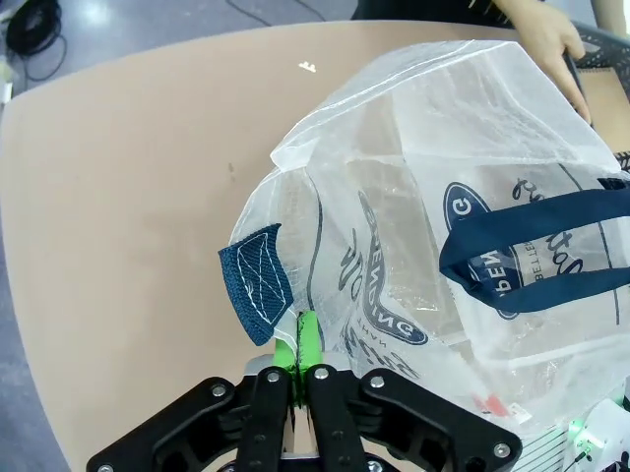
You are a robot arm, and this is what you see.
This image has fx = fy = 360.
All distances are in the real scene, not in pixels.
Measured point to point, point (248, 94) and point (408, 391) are 36 centimetres apart.
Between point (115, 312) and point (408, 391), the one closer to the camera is point (408, 391).
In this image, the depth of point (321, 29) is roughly 38 centimetres.
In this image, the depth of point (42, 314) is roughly 34 centimetres.
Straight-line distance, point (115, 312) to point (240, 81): 30 centimetres.
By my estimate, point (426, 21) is 42 centimetres from the camera.
